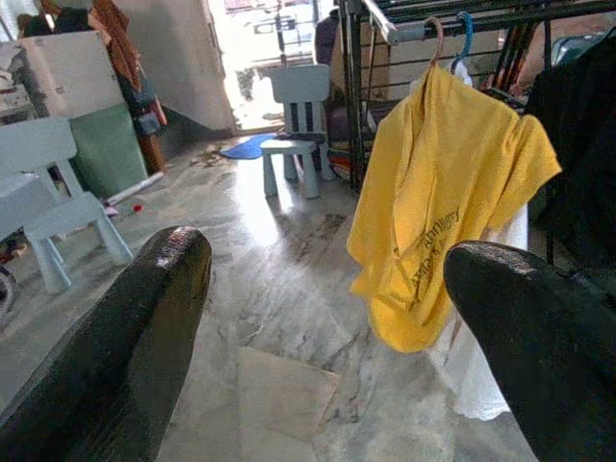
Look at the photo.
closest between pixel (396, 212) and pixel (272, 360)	Pixel (396, 212)
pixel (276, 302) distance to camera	135.7 cm
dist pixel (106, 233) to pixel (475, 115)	151.3 cm
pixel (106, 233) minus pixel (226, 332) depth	35.2 cm
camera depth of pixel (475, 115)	56.6 cm
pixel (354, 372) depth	107.2 cm
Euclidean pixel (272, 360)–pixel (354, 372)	24.0 cm
